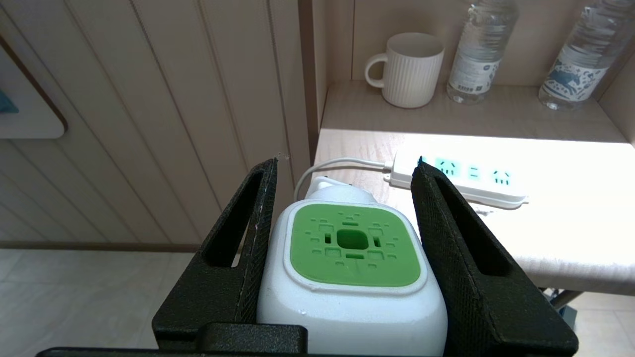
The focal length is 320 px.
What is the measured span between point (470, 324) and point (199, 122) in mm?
764

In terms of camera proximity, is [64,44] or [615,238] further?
[64,44]

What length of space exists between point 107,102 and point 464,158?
0.75 meters

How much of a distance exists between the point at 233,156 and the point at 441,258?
2.548 ft

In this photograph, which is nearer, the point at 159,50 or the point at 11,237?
the point at 159,50

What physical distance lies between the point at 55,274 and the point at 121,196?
1.708 feet

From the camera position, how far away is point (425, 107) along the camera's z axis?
1.802ft

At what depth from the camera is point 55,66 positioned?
0.67 meters

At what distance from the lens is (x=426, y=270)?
85 mm

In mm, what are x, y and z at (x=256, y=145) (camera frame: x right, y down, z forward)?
(-153, -90, 787)

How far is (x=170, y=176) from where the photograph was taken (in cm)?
89.3

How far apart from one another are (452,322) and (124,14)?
0.72 m

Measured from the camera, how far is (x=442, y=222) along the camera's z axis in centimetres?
9.4

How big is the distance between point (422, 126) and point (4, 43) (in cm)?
82.2

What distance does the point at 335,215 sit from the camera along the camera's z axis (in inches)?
3.92

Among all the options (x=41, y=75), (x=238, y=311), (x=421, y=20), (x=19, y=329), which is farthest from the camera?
(x=19, y=329)

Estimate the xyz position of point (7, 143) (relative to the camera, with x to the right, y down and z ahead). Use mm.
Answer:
(-827, -104, 845)

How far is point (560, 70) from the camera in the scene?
49.7cm

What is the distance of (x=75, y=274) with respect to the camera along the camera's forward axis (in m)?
1.17

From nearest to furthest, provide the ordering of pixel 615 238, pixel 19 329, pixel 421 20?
pixel 615 238 → pixel 421 20 → pixel 19 329

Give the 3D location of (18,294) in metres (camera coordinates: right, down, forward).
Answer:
(-1.080, 0.402, 1.142)

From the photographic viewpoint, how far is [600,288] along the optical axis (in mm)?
380
